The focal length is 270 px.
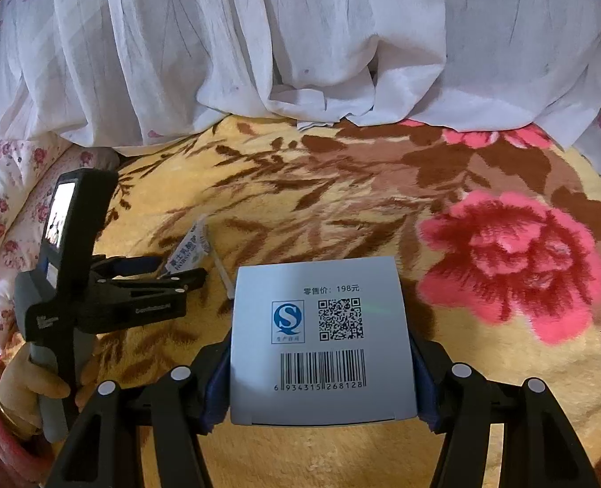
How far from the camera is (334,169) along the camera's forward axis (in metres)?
0.318

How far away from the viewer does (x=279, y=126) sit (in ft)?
1.418

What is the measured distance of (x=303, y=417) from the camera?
0.074 meters

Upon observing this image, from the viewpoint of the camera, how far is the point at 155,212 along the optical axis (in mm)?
352

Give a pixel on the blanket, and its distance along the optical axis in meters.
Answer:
[379,470], 0.110 meters

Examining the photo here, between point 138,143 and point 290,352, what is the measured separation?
582 millimetres

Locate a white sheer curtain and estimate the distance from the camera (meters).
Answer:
(319, 33), 0.295 meters

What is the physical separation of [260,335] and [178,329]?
166 mm

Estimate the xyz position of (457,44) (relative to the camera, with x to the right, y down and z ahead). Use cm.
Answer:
(21.2, -28.5, 25.7)

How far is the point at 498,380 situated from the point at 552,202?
213 mm

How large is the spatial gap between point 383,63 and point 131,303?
409 mm

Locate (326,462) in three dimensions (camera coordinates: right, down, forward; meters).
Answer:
(0.012, 0.129, 0.122)

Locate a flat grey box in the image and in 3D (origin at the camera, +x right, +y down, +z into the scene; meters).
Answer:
[319, 299], at (0.007, 0.019, 0.093)

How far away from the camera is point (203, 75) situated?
403mm

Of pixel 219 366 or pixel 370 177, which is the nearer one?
pixel 219 366

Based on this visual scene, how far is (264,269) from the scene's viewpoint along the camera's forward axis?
0.338 ft

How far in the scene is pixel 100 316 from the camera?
0.426 feet

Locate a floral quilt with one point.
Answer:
[1,210]

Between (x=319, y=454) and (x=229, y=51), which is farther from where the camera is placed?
(x=229, y=51)

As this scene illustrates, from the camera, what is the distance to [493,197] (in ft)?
0.742
